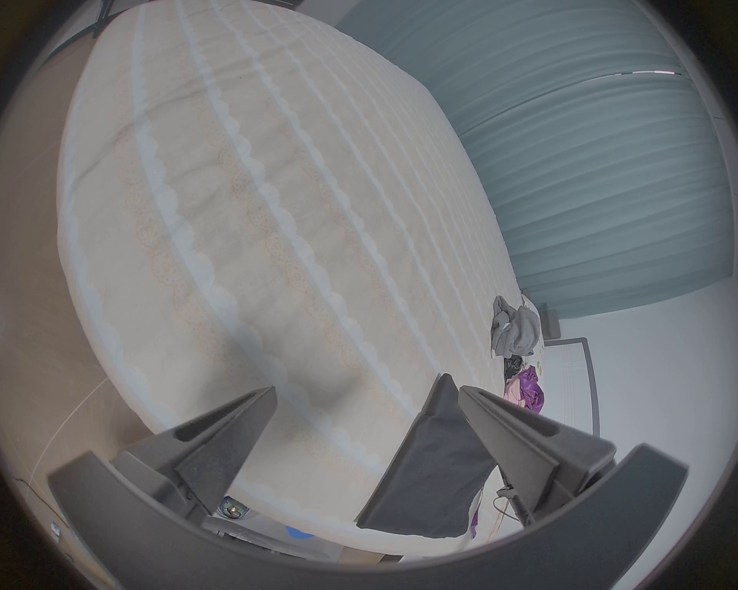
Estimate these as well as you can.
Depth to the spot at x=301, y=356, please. 144 mm
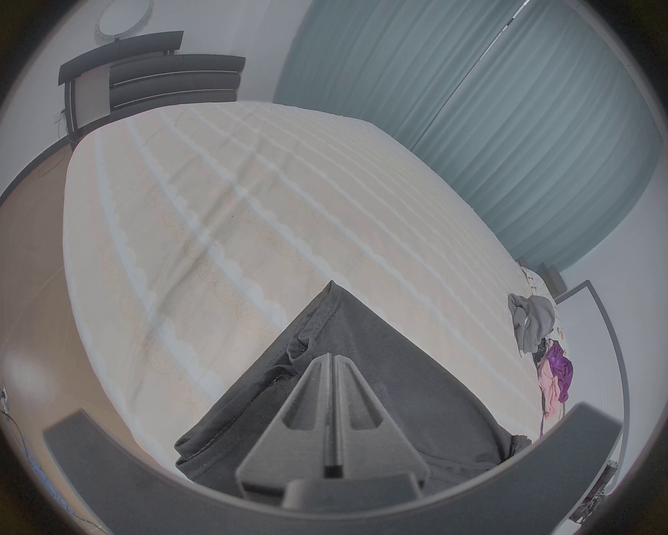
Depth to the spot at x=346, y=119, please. 756 mm
